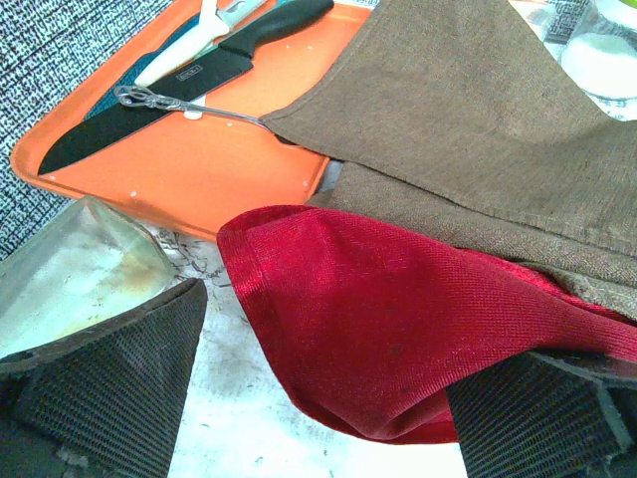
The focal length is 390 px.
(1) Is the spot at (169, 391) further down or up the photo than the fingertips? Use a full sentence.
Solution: In the photo, the spot at (169, 391) appears further down.
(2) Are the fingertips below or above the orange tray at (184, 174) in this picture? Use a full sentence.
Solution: The fingertips appear below the orange tray at (184, 174) in the picture.
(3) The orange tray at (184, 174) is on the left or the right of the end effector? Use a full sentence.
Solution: To bring the tool in line with the orange tray at (184, 174), nudge it left.
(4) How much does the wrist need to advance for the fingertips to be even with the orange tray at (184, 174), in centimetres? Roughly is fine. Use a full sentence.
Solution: For the fingertips to be even with the orange tray at (184, 174), the arm must advance 13cm.
